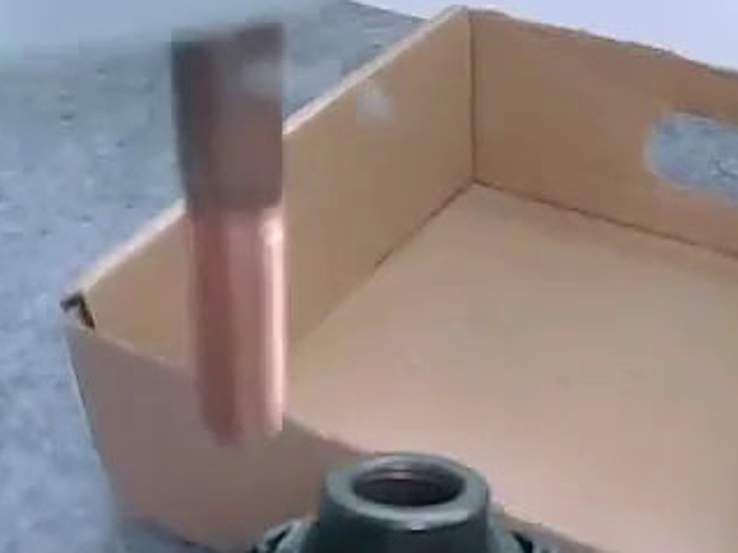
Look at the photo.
distance from camera to the surface at x=690, y=45: 0.45 metres
direct distance the surface at x=514, y=10–the surface at x=591, y=348: 0.22 metres
the surface at x=591, y=348 vs the surface at x=116, y=524 depth delta: 0.05 metres
